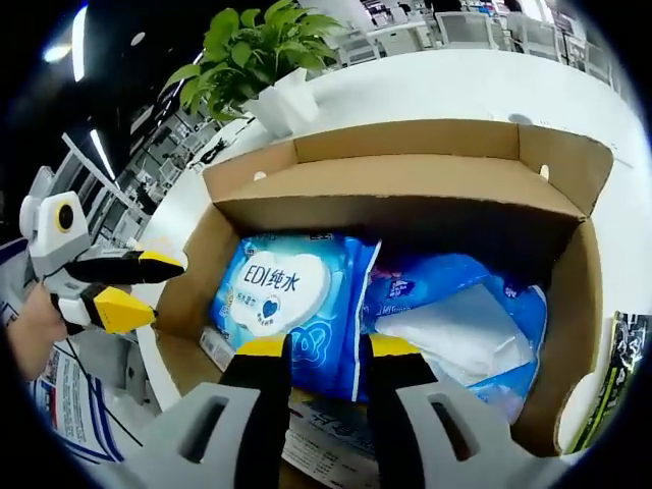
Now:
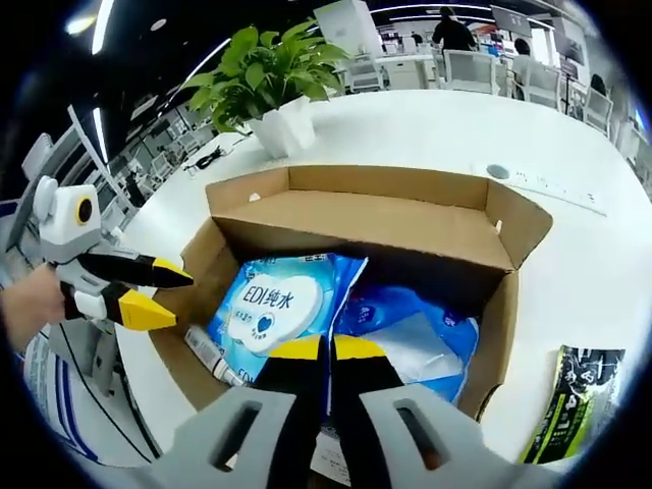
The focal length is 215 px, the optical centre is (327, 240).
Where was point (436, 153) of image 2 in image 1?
[451, 107]
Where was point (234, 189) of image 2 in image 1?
[235, 170]
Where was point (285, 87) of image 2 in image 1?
[278, 62]
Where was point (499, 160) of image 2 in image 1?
[518, 110]
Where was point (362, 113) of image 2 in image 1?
[364, 80]
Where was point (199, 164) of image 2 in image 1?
[203, 160]
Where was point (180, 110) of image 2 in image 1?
[179, 115]
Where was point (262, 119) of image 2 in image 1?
[258, 98]
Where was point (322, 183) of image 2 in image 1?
[333, 151]
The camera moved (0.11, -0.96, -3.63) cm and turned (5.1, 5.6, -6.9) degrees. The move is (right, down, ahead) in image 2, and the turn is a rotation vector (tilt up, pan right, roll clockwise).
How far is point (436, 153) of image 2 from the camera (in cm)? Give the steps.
Match in image 1: (451, 107)
Lens distortion: too large to triangulate
Estimated depth ≈ 32.1 cm
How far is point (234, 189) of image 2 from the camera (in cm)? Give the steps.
Match in image 1: (235, 170)
Lens distortion: too large to triangulate
Estimated depth ≈ 26.1 cm
